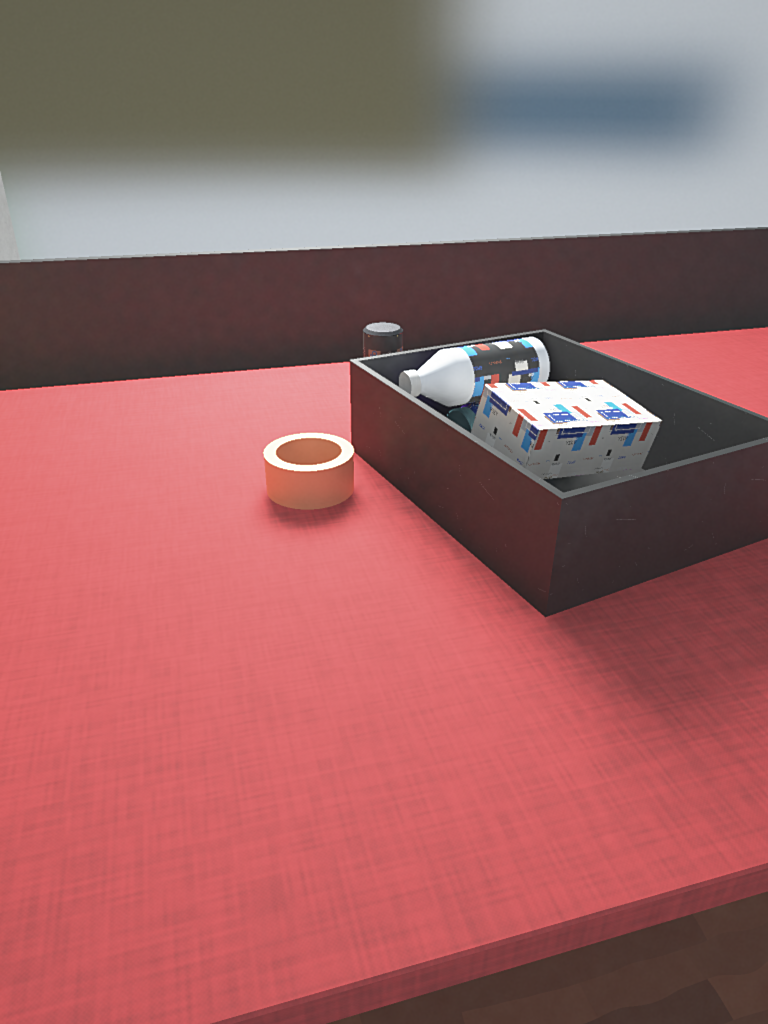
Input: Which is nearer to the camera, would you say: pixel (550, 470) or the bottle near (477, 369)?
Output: pixel (550, 470)
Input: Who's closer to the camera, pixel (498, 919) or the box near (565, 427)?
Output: pixel (498, 919)
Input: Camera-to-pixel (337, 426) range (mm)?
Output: 1033
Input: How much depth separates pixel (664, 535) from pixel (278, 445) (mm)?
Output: 171
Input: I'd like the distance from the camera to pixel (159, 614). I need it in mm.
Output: 660
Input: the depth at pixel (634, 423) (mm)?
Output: 754
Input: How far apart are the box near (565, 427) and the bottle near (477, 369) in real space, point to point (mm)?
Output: 180
